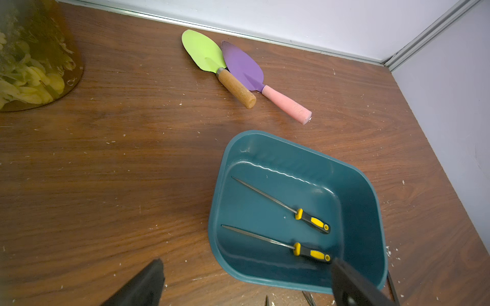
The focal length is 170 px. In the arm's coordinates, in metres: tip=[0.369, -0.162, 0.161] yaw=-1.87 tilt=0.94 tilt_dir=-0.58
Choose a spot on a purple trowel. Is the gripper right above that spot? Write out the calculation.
Purple trowel: pixel (244, 68)
Where the gripper would land: (215, 258)
Gap right in the picture ≈ 0.045 m
Gap up in the picture ≈ 0.311 m
Picture right, in the arm's axes = (cos(yaw), sin(yaw)) = (cos(-1.87), sin(-1.87)) = (-0.295, -0.956)
Picture up, in the arm's axes = (-sin(yaw), cos(yaw)) = (0.956, -0.295)
Move = gap right × picture right + gap up × picture up = 0.045 × (-0.295, -0.956) + 0.311 × (0.956, -0.295) = (0.284, -0.135) m
New position = tip + move = (0.369, -0.162) + (0.284, -0.135) = (0.653, -0.297) m
Length of the move = √(0.284² + (-0.135)²) = 0.314 m
Lined up (within 0.02 m)? 0.314 ≥ 0.02, so no
